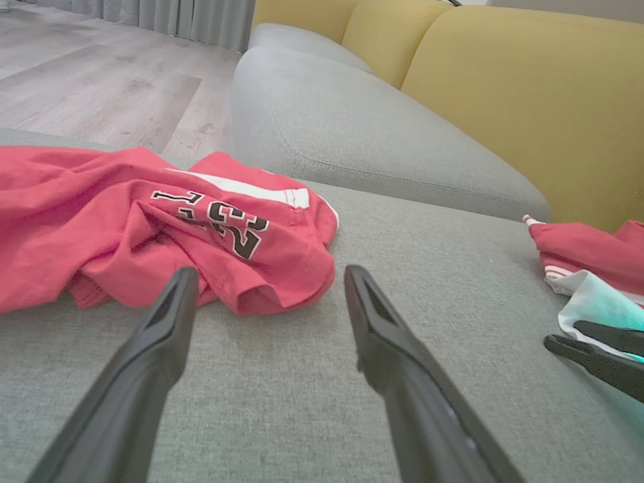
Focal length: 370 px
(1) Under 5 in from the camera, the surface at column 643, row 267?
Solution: Nope.
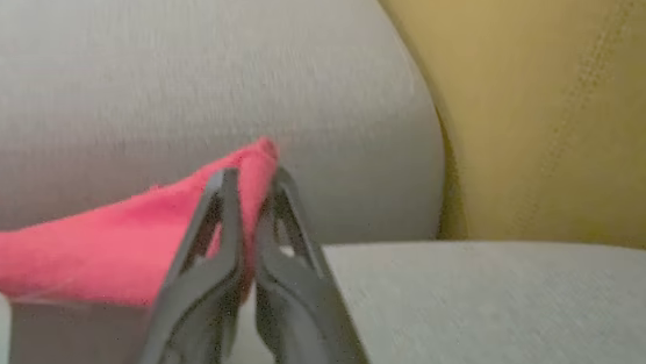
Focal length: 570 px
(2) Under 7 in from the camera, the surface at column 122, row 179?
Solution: Nope.
